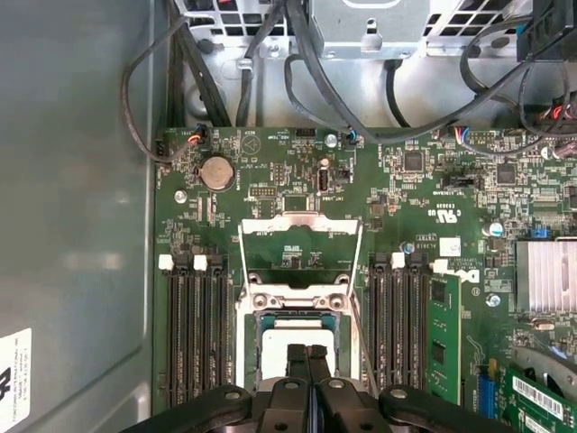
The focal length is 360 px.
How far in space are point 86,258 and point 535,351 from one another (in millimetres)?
221

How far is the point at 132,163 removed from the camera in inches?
7.85

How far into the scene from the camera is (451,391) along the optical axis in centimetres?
19.1

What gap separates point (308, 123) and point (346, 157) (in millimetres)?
37

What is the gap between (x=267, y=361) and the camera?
0.21 metres

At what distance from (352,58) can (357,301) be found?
0.449 feet

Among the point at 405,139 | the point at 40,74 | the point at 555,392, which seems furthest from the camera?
the point at 405,139

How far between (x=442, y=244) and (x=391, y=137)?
7.3 centimetres

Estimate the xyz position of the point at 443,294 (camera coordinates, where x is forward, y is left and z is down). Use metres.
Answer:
(0.198, -0.087, 0.041)

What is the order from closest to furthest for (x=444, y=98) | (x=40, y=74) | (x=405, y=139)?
(x=40, y=74), (x=405, y=139), (x=444, y=98)

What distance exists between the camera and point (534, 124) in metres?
0.22

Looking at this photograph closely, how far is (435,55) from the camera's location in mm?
242

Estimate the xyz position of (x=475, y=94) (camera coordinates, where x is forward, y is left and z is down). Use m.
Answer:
(0.237, -0.127, -0.085)

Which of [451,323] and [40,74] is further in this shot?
[451,323]

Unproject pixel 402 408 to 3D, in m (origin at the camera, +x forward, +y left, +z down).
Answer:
(0.100, -0.033, 0.053)

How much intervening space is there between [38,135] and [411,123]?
0.683ft

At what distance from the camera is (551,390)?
0.17 m

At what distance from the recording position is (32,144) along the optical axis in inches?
4.77

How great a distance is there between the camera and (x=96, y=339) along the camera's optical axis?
164 millimetres

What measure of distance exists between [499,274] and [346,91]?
15.2 centimetres

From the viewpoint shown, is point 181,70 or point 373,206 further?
point 181,70

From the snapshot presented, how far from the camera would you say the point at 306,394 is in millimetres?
105

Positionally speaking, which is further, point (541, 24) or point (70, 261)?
point (541, 24)
